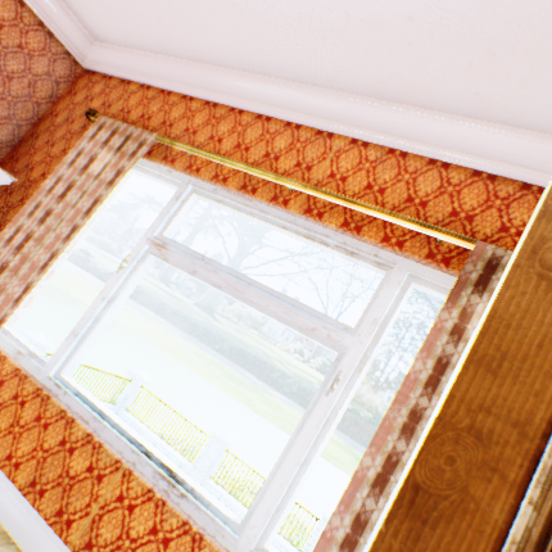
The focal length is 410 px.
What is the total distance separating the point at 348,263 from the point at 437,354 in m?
71.9

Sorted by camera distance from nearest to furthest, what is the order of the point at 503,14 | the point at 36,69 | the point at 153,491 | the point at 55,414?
1. the point at 503,14
2. the point at 153,491
3. the point at 55,414
4. the point at 36,69

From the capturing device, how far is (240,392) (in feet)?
238

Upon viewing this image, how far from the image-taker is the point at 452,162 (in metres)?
2.30

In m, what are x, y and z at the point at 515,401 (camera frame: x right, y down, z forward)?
(0.45, 0.24, 0.71)

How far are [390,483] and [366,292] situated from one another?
7170cm

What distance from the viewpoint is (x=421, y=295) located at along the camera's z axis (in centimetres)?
6860

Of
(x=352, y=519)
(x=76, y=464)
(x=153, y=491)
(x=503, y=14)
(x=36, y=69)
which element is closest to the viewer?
(x=352, y=519)

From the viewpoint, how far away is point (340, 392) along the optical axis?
204 cm

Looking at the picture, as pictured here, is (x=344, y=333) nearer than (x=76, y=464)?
Yes

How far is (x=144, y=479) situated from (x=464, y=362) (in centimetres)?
197

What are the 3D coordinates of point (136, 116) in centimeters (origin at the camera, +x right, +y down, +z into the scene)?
(-112, -131, 368)

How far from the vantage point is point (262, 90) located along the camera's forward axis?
311 cm

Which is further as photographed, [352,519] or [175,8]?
[175,8]

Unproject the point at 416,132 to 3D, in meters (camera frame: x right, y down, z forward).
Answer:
(0.86, -0.85, 2.43)

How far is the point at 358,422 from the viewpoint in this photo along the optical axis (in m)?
68.4

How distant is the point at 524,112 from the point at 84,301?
7572cm

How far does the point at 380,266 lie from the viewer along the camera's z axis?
229cm

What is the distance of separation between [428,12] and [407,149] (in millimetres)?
708

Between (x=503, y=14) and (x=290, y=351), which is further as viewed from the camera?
(x=290, y=351)

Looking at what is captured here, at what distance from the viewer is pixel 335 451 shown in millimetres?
68076

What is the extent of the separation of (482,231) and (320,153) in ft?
3.85

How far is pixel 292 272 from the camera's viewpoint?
242ft
